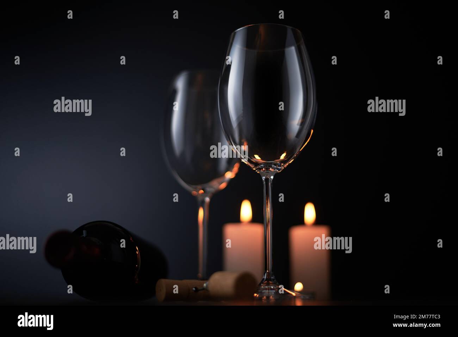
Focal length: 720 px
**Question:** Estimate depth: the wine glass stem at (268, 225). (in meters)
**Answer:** 0.619 m

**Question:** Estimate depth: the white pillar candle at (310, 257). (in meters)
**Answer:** 0.833 m

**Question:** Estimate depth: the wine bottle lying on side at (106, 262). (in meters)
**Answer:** 0.648 m

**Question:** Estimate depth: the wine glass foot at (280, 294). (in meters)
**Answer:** 0.601 m

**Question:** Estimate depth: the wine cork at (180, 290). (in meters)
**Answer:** 0.627 m

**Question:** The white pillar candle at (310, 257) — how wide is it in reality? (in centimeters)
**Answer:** 4.6 cm

